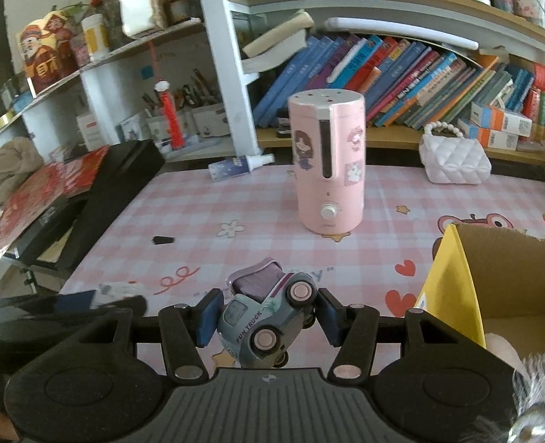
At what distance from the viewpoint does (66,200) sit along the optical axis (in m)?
0.409

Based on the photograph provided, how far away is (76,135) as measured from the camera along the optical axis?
2.716 ft

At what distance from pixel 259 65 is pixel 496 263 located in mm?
458

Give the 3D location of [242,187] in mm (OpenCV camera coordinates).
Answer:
(-51, -58, 453)

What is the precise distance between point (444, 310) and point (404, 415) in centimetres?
13.7

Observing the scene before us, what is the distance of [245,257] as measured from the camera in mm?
321

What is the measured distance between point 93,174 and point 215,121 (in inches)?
12.59

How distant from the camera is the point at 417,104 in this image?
447 millimetres

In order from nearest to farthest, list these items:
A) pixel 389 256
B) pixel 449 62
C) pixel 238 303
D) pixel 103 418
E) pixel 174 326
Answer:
pixel 103 418
pixel 174 326
pixel 238 303
pixel 389 256
pixel 449 62

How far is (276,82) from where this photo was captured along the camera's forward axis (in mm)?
485

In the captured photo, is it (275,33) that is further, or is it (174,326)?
(275,33)

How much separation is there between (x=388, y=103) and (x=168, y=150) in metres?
0.508

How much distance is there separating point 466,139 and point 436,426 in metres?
0.504

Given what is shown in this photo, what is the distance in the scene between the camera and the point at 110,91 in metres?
0.594

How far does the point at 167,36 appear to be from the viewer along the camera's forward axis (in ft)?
1.546

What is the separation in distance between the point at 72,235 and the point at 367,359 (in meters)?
0.500

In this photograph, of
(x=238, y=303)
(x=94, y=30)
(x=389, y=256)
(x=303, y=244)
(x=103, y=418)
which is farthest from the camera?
(x=94, y=30)

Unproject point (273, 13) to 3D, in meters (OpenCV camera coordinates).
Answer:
(0.005, -0.471, 0.477)

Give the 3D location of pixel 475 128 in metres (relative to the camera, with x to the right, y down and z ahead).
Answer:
(0.396, -0.184, 0.391)

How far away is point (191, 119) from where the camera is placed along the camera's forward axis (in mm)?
641

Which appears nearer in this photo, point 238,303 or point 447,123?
point 238,303

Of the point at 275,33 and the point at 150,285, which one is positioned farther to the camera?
the point at 275,33

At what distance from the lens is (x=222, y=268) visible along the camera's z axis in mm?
312
